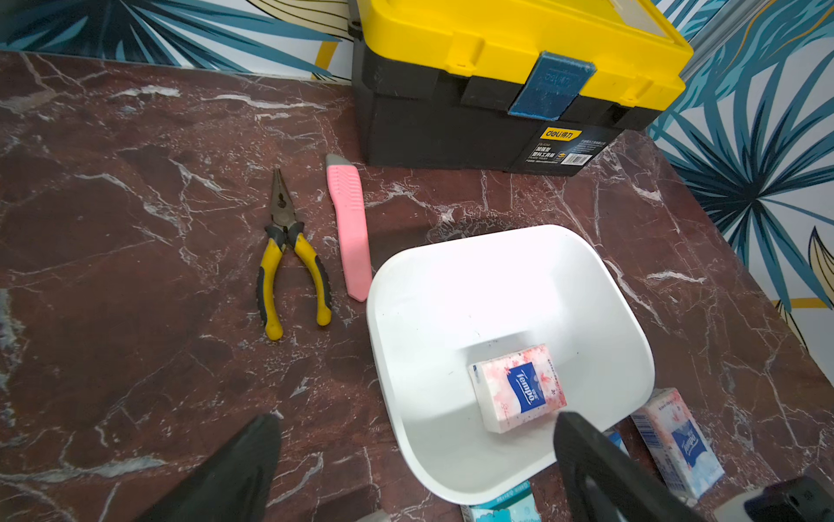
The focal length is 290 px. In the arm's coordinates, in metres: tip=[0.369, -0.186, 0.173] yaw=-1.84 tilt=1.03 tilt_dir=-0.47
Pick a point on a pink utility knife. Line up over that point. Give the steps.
Pink utility knife: pixel (349, 229)
Going straight down, the gripper lands at: (351, 436)
Error right in the picture ≈ -0.022 m
Error up in the picture ≈ 0.166 m
Picture right, in the arm's axes = (cos(yaw), sin(yaw)) = (cos(-1.84), sin(-1.84)) = (-0.266, -0.964)
Picture up, in the arm's axes = (-sin(yaw), cos(yaw)) = (0.964, -0.266)
Move = error right * picture right + error up * picture up = -0.022 * (-0.266, -0.964) + 0.166 * (0.964, -0.266) = (0.166, -0.023) m
New position = tip + move = (0.369, -0.186) + (0.166, -0.023) = (0.535, -0.209) m
Length of the move = sqrt(0.166^2 + (-0.023)^2) = 0.168 m
Lined up already (within 0.02 m)? 0.168 >= 0.02, so no
